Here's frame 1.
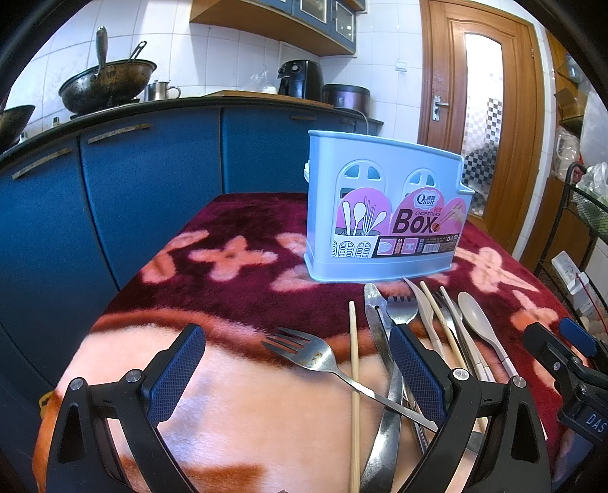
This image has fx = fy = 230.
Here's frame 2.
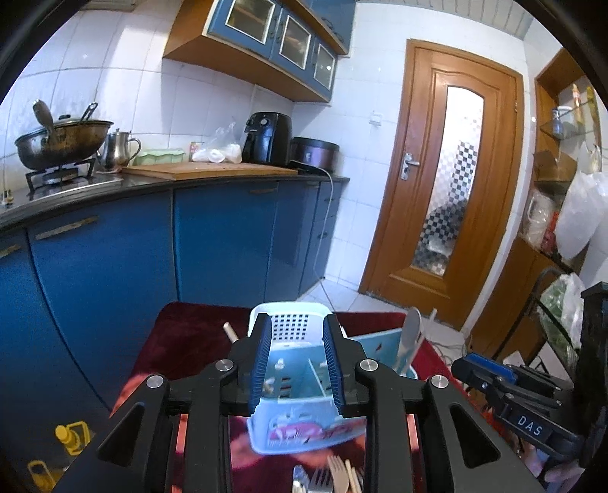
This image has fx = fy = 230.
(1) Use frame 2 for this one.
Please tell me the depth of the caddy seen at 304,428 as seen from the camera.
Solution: About 18.4 centimeters.
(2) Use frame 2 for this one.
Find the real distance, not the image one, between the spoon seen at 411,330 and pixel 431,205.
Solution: Straight line: 134.3 centimeters.
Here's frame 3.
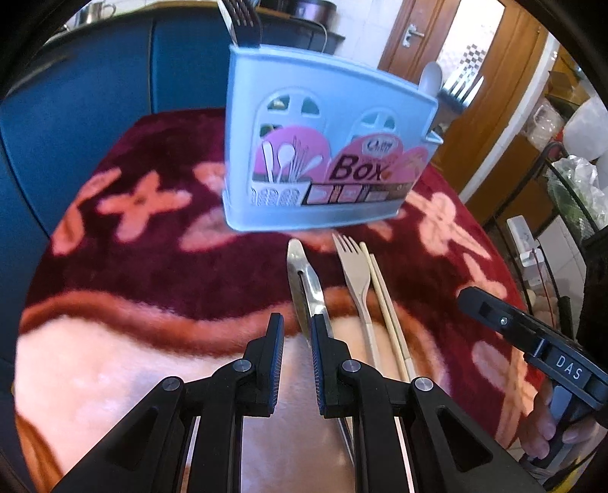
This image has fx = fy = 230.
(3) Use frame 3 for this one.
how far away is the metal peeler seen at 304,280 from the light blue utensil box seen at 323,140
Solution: Estimated: 9.4 centimeters.
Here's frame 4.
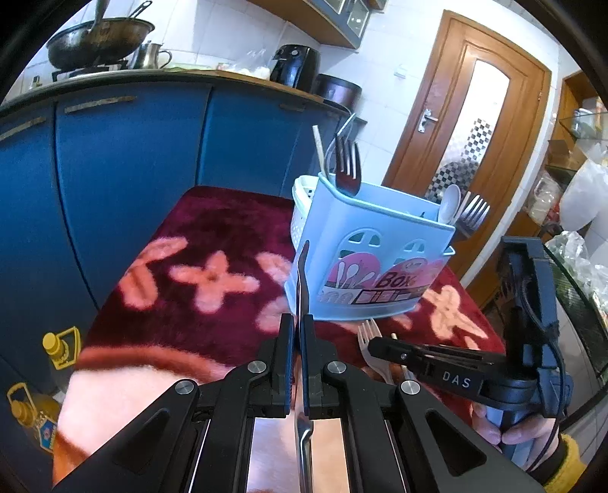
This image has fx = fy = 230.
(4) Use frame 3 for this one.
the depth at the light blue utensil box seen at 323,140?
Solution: Close to 13.6 centimeters.
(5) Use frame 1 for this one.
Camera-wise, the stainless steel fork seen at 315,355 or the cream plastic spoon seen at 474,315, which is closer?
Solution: Closer: the stainless steel fork
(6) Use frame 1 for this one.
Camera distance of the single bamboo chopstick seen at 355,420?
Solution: 10.5 centimeters from the camera.
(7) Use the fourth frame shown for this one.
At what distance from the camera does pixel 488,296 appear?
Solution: 101.8 centimeters or so.
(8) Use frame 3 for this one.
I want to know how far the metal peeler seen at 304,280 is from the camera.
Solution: About 15.8 centimeters from the camera.
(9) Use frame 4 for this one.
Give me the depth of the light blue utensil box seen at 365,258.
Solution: Depth: 20.3 centimeters.
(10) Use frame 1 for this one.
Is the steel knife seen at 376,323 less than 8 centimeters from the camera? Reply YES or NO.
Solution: NO.
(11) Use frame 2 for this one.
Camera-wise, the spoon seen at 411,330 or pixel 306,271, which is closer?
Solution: The spoon seen at 411,330 is the nearer one.
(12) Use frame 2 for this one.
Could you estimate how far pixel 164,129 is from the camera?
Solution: Pixel 164,129 sits about 80.9 centimeters away.
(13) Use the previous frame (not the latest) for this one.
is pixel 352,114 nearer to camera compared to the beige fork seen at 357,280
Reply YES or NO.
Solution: YES.
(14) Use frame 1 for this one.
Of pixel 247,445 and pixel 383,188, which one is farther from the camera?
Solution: The farther one is pixel 383,188.
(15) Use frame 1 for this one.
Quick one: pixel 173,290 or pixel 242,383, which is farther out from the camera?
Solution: Probably pixel 173,290.
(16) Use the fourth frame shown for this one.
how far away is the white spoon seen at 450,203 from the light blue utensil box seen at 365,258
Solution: The distance is about 16.2 centimeters.
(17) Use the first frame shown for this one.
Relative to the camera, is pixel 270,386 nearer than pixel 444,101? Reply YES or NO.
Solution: YES.
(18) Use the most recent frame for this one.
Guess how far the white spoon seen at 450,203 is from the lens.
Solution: It's 25.3 centimeters away.
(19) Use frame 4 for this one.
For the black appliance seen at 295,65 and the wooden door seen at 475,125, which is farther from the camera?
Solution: The wooden door.
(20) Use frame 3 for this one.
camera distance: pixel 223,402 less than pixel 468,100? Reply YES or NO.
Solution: YES.
